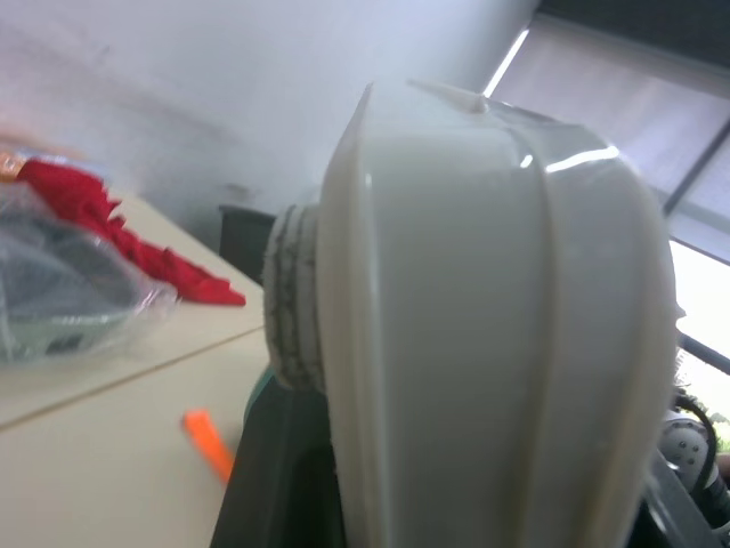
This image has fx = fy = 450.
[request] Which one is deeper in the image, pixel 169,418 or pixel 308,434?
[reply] pixel 169,418
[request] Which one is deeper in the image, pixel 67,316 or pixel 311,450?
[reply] pixel 67,316
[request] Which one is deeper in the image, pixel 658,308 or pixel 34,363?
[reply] pixel 34,363
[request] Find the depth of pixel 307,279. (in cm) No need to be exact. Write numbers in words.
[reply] six centimetres
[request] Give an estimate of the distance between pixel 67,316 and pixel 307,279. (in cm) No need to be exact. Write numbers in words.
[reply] thirty-six centimetres
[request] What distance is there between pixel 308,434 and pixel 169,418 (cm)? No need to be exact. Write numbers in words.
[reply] thirty-five centimetres
